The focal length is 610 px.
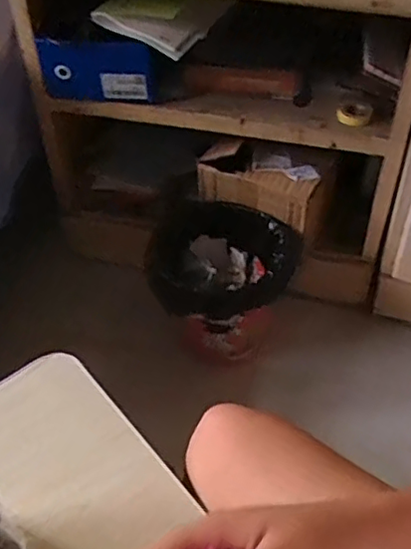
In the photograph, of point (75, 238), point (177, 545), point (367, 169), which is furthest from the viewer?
point (75, 238)

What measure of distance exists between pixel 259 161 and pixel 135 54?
0.31 m

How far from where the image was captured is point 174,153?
1282 millimetres

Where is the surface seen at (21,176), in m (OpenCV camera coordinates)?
(-0.370, -0.197, 1.231)

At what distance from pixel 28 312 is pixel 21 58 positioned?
20.30 inches

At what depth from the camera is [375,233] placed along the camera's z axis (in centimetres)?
118.3

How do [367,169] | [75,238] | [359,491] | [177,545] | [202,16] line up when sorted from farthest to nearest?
[75,238]
[367,169]
[202,16]
[359,491]
[177,545]

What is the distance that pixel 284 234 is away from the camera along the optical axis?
3.763ft

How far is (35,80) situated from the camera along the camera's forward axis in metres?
1.14

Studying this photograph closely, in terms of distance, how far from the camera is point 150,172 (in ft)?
4.28

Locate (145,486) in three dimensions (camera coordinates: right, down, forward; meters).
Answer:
(-0.059, 0.213, 0.629)

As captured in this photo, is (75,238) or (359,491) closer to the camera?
(359,491)

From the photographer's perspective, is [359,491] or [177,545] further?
[359,491]

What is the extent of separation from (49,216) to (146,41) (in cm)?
45.4

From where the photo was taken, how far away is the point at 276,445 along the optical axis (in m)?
0.56

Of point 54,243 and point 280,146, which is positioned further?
point 54,243

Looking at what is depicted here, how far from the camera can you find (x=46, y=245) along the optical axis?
4.299ft

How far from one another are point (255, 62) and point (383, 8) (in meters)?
0.27

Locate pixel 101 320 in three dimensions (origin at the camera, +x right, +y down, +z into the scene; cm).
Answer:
(-23.1, 10.0, 136.8)

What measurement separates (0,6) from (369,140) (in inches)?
28.83

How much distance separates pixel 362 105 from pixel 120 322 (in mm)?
700

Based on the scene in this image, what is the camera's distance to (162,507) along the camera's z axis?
613mm

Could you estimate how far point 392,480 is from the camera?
119.5 cm
